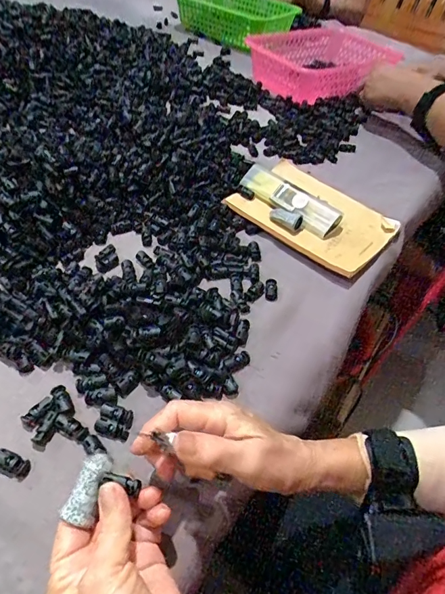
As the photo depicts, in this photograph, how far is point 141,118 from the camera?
63.6 centimetres

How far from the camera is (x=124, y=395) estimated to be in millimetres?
359

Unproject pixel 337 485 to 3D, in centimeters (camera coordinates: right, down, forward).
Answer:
(8.8, 14.4, 30.2)

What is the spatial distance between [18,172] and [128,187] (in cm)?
13.5

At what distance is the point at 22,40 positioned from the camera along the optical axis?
72.6cm

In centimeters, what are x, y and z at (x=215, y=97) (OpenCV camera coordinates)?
(-1.4, -38.7, 76.6)

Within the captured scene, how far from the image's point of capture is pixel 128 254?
1.587ft

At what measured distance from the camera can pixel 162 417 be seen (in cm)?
28.0

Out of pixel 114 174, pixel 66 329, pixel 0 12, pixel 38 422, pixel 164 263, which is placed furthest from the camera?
pixel 0 12

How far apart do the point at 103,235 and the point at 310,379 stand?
309mm

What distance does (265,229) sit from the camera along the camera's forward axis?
1.750 feet

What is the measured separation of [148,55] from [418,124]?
1.886ft

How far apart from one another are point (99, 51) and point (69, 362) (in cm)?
69.7

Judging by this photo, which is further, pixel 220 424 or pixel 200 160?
pixel 200 160

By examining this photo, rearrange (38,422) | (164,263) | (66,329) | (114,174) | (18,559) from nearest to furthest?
1. (18,559)
2. (38,422)
3. (66,329)
4. (164,263)
5. (114,174)

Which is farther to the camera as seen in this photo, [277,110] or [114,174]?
[277,110]

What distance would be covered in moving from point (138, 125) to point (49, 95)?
20.2 centimetres

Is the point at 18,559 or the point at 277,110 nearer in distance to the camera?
the point at 18,559

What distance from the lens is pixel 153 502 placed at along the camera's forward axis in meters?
0.26

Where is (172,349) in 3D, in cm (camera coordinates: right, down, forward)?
(-4.6, 4.9, 36.8)

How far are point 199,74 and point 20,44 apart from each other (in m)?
0.33

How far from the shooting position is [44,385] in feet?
1.19

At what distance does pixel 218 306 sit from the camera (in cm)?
42.4
